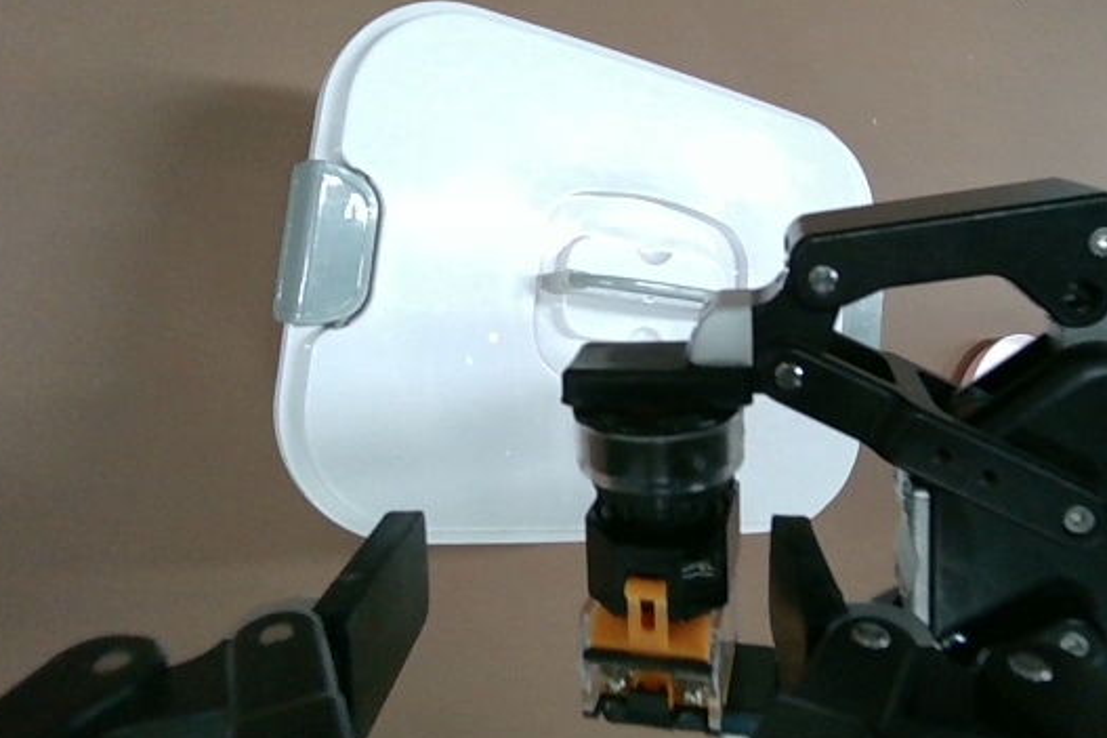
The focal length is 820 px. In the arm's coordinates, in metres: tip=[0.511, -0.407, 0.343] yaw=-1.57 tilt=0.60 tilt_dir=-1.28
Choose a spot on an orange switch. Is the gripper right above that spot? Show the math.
Orange switch: pixel (650, 566)
Going straight down, the gripper lands at: (596, 577)
Offset right in the picture ≈ 0.006 m
Offset up in the picture ≈ 0.004 m
Picture right, in the arm's axes = (cos(yaw), sin(yaw)) = (cos(-1.57), sin(-1.57)) = (0.001, -1.000)
Picture up, in the arm's axes = (-sin(yaw), cos(yaw)) = (1.000, 0.001)
Move = offset right × picture right + offset up × picture up = 0.006 × (0.001, -1.000) + 0.004 × (1.000, 0.001) = (0.004, -0.006) m
New position = tip + move = (0.511, -0.407) + (0.004, -0.006) = (0.515, -0.413) m
Length of the move = √(0.004² + (-0.006)²) = 0.007 m
Lined up (within 0.02 m)? 0.007 < 0.02, so yes
